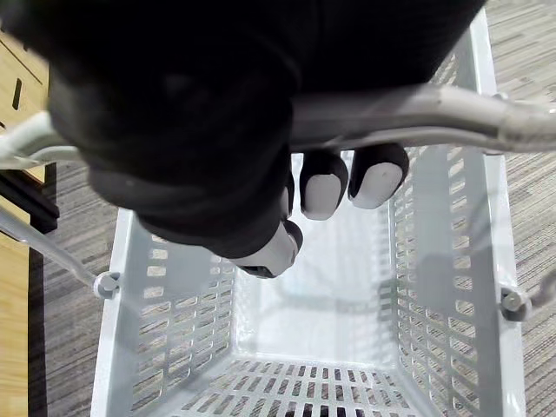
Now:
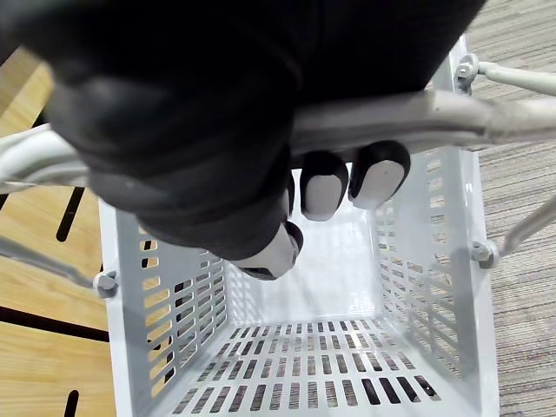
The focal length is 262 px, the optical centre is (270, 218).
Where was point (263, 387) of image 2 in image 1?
out of view
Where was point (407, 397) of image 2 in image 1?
out of view
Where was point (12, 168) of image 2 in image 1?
moved
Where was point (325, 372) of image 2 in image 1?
out of view
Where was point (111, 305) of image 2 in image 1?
moved
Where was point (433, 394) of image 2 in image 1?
out of view
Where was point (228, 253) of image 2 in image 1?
on the gripper
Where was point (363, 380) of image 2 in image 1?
out of view
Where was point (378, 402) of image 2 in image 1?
out of view
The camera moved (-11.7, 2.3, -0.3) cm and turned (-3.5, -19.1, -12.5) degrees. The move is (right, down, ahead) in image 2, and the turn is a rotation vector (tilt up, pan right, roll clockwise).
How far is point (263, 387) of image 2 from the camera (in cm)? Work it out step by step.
In image 1: out of view, so can't triangulate
Depth by eye ≈ 24.0 cm
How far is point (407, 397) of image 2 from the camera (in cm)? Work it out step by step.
In image 1: out of view, so can't triangulate
Depth by eye ≈ 20.7 cm
